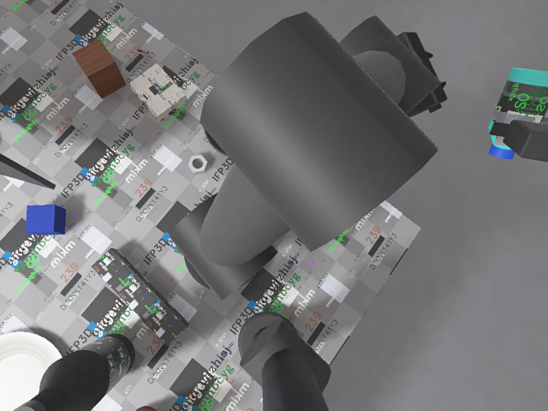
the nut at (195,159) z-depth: 69.5 cm
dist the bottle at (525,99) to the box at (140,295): 62.2 cm
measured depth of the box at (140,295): 60.7 cm
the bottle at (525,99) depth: 49.4 cm
